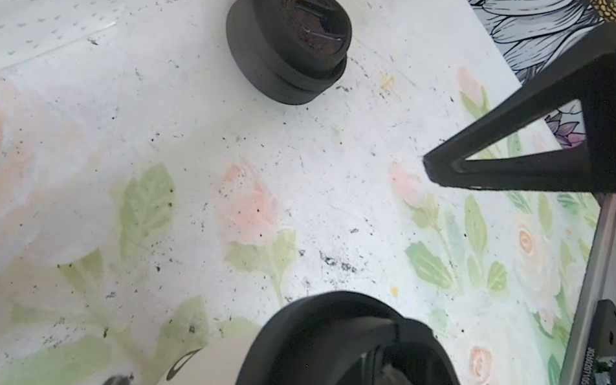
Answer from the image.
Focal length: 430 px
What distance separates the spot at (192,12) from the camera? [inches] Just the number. 11.1
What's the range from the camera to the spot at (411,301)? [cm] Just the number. 33.5
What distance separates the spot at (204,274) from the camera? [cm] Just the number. 23.7
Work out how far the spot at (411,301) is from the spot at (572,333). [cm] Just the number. 23.3
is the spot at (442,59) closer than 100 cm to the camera Yes.
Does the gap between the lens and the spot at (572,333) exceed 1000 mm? No.
